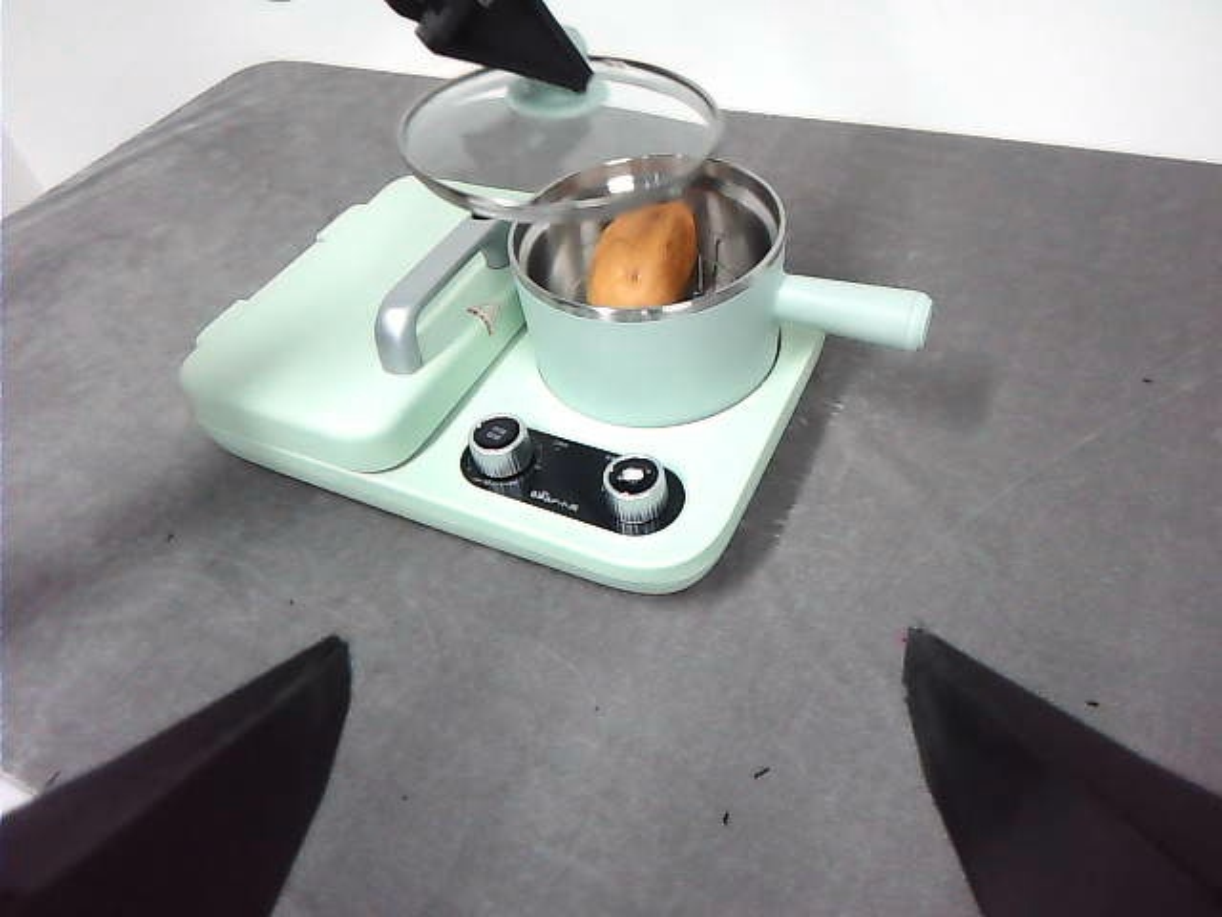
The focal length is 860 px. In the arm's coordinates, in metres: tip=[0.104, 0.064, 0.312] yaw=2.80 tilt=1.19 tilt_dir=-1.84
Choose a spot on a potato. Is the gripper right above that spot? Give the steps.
Potato: pixel (646, 255)
Where the gripper would land: below the picture
Offset right in the picture ≈ -0.012 m
Offset up in the picture ≈ 0.348 m
Picture right, in the arm's axes = (cos(yaw), sin(yaw)) = (cos(2.80), sin(2.80)) = (-0.942, 0.335)
Picture up, in the arm's axes = (-sin(yaw), cos(yaw)) = (-0.335, -0.942)
Move = offset right × picture right + offset up × picture up = -0.012 × (-0.942, 0.335) + 0.348 × (-0.335, -0.942) = (-0.105, -0.332) m
Goal = tip + move = (0.104, 0.064) + (-0.105, -0.332) = (-0.001, -0.268) m
Length of the move = √((-0.105)² + (-0.332)²) = 0.348 m
Lined up (within 0.02 m)? 0.348 ≥ 0.02, so no
